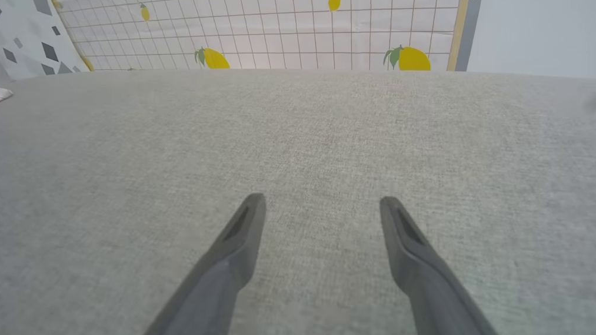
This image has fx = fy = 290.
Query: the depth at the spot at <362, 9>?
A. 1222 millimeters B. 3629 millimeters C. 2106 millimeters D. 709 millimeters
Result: D
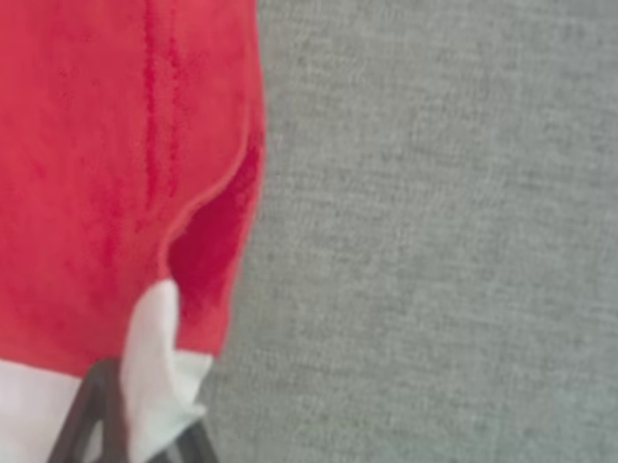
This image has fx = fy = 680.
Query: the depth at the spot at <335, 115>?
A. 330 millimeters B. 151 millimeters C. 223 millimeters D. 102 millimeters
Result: B
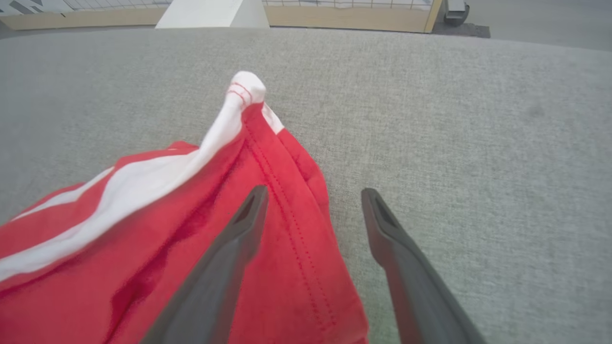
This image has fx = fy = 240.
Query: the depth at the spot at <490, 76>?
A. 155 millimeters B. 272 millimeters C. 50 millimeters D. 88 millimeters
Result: A
